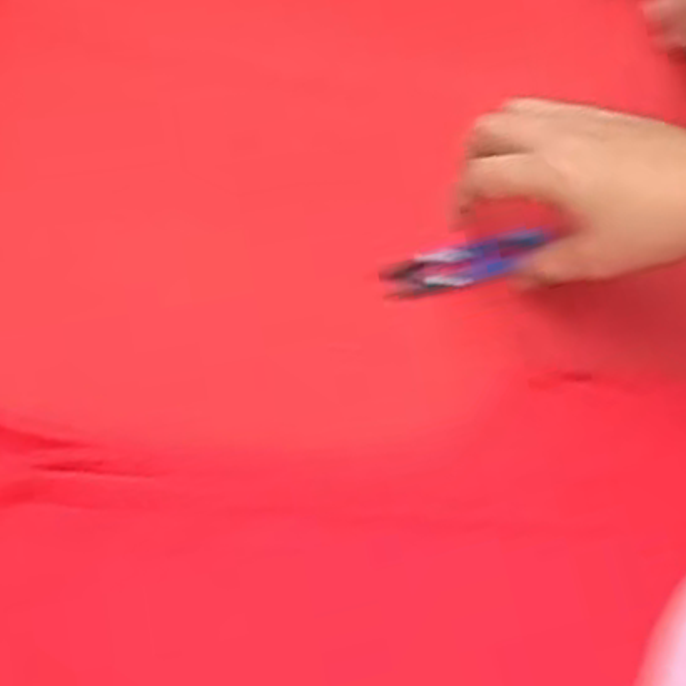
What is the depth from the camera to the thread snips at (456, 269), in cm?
70.0
